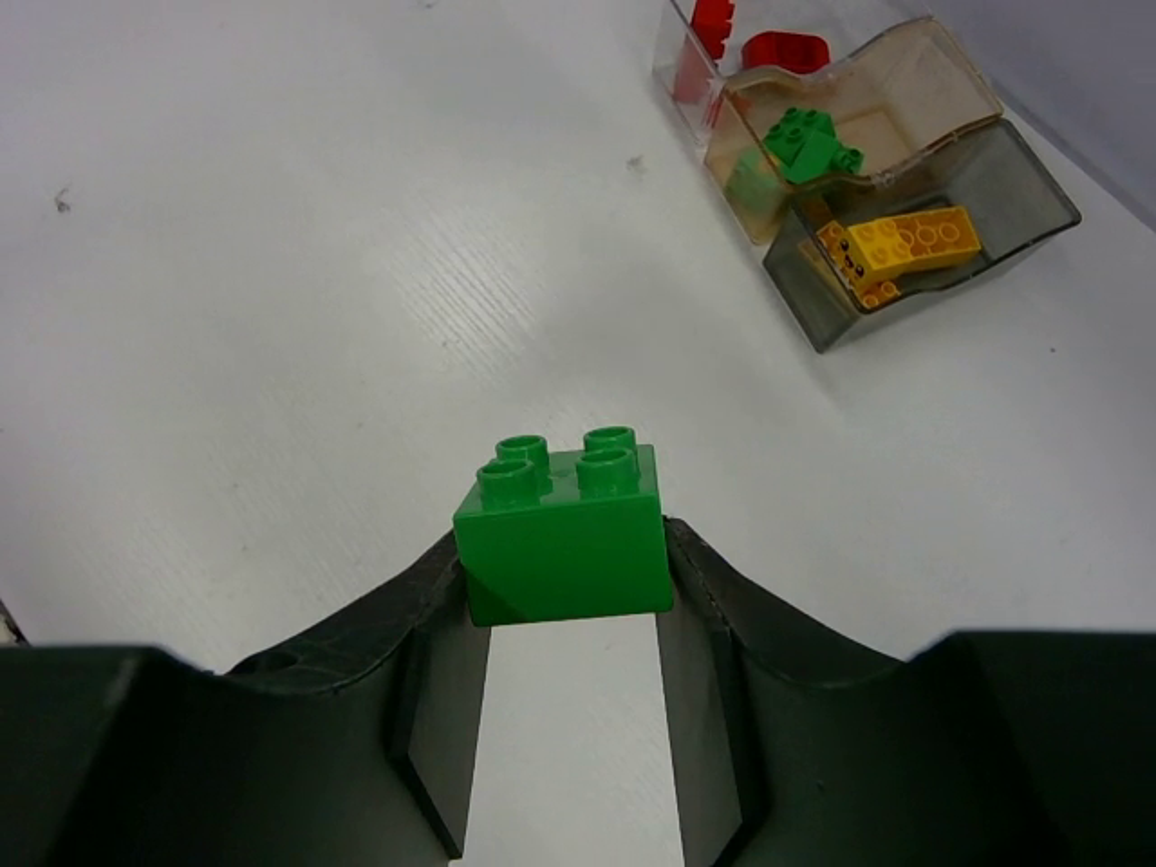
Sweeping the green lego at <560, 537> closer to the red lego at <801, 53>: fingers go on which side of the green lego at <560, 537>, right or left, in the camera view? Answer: left
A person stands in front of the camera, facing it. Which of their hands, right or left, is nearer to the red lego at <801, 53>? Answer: left
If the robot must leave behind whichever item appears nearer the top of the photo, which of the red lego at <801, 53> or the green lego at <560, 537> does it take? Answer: the green lego
